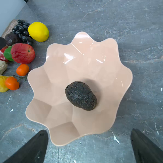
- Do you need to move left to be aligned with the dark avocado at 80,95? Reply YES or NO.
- YES.
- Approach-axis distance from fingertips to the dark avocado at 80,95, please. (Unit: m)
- 0.10 metres.
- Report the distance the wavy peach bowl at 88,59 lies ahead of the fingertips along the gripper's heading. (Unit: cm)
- 21 centimetres.
